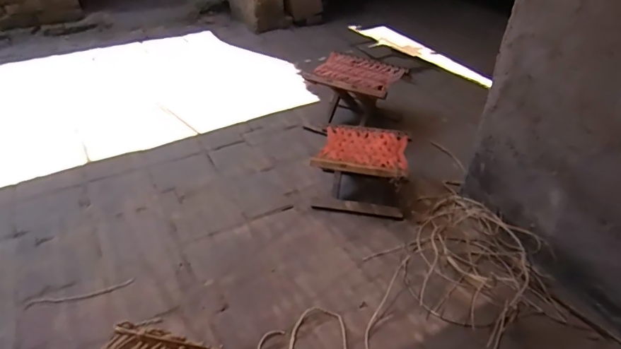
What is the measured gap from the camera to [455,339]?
3.419 ft

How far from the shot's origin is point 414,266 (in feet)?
3.916

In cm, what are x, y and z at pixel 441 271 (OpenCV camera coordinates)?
(36.1, 26.7, 120.8)

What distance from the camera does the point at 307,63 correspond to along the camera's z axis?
7.424 ft

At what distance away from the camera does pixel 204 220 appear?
4.439ft

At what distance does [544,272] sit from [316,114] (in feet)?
3.527

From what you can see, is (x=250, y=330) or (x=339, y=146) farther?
(x=339, y=146)

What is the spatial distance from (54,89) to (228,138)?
3.103 ft

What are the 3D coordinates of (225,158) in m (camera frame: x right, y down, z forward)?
(-0.311, -0.059, 1.619)

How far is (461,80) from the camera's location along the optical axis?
2238 mm

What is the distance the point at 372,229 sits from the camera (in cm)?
133.7

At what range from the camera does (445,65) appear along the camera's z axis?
2.378 metres

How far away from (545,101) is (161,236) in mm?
1100

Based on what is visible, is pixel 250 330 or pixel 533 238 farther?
pixel 533 238

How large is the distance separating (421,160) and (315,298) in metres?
0.723

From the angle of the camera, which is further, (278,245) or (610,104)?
(278,245)

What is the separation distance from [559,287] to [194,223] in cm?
104.2

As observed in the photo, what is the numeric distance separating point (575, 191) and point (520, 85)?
0.950 feet

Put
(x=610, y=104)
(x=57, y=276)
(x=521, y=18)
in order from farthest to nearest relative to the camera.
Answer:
(x=57, y=276) > (x=521, y=18) > (x=610, y=104)

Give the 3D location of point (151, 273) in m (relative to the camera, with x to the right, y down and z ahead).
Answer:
(-0.431, 0.269, 1.188)

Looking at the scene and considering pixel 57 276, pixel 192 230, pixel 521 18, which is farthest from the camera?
pixel 192 230

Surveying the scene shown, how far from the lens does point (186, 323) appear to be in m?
1.041

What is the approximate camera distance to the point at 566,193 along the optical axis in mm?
1070
